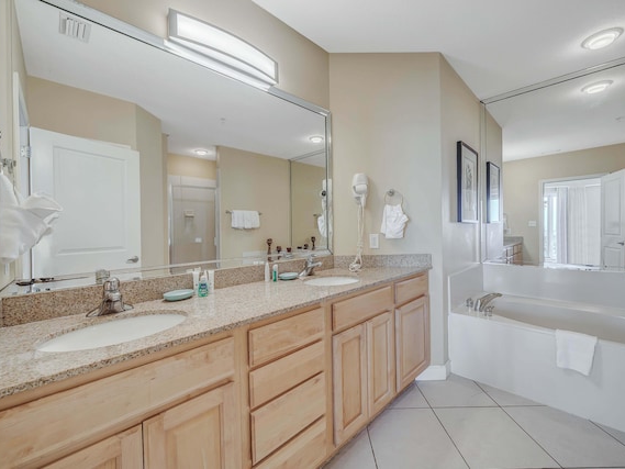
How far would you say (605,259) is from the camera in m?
2.41

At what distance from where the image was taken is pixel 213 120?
1.68 meters

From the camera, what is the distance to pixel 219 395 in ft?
3.21

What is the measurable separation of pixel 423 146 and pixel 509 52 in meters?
0.94

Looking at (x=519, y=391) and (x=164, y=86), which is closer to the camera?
(x=164, y=86)

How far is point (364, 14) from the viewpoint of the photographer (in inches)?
71.9

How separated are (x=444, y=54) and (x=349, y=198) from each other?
1.31 meters

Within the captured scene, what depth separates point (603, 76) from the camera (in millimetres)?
2282

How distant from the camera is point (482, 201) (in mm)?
2877

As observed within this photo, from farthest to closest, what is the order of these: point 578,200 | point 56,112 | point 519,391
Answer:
point 578,200 → point 519,391 → point 56,112

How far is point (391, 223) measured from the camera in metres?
2.20

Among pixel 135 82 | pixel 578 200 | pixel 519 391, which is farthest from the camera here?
pixel 578 200

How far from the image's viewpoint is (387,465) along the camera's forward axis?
144 cm

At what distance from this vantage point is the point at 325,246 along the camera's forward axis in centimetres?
227

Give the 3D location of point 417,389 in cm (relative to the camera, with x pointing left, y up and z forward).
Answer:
(-78, -113, 212)

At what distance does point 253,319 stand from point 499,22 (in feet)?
7.63

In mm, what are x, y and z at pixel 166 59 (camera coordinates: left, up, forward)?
(708, 851, 1453)

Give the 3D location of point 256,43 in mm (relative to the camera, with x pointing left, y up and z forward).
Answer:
(341, 1180, 1822)

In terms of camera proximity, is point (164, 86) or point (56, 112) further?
point (164, 86)

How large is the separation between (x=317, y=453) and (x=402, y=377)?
786 mm

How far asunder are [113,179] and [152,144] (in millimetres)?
269

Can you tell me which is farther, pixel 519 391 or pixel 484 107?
pixel 484 107

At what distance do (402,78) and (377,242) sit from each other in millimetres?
1272
